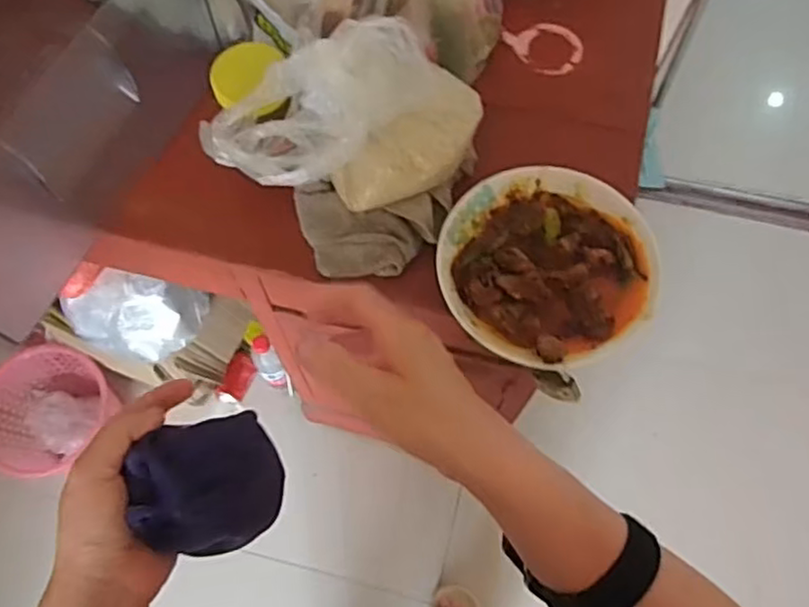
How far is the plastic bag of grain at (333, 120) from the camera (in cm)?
58.2
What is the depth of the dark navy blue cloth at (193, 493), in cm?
40.1
